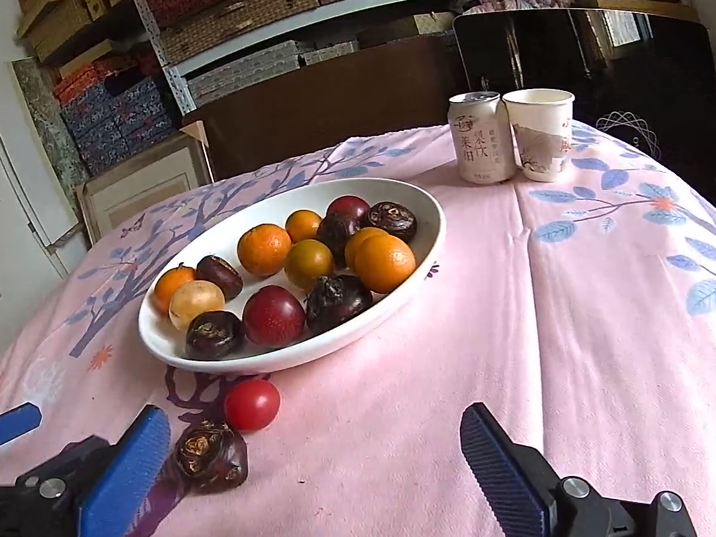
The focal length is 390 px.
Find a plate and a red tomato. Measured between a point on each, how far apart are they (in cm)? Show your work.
Plate: pixel (430, 243), depth ~ 24.9 cm
Red tomato: pixel (252, 405), depth ~ 20.0 cm
Gap across the image ~ 14.6 cm
Depth gap = 24.9 - 20.0 = 4.9 cm
Straight-line distance = sqrt(gap across the image**2 + depth gap**2) = sqrt(14.6**2 + 4.9**2) = 15.4 cm
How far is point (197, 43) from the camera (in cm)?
99.7
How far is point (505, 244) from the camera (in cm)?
26.5
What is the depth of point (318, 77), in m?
1.028
